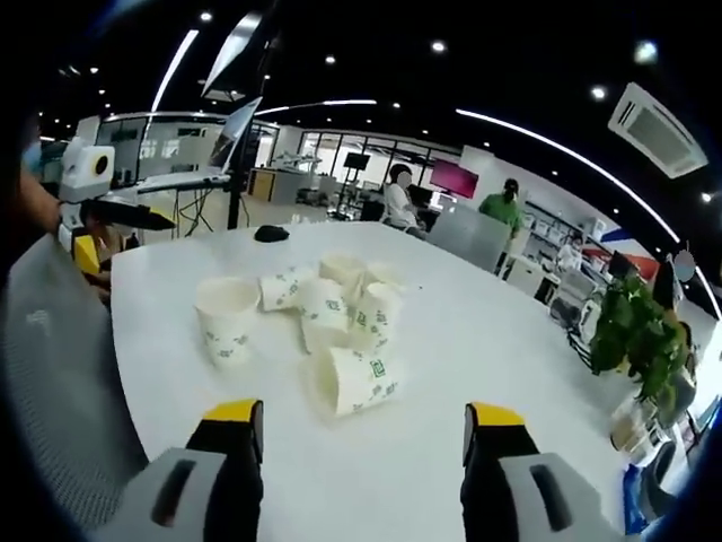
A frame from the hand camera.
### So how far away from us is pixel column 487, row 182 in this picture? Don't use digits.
four hundred twenty centimetres

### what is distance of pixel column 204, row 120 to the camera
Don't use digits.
three hundred seventy-three centimetres

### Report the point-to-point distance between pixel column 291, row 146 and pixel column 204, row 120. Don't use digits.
two hundred fifty-two centimetres

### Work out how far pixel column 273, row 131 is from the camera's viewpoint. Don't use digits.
four hundred sixty-nine centimetres

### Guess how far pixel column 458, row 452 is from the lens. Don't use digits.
twenty centimetres

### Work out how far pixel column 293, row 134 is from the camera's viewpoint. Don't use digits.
four hundred eighty-nine centimetres

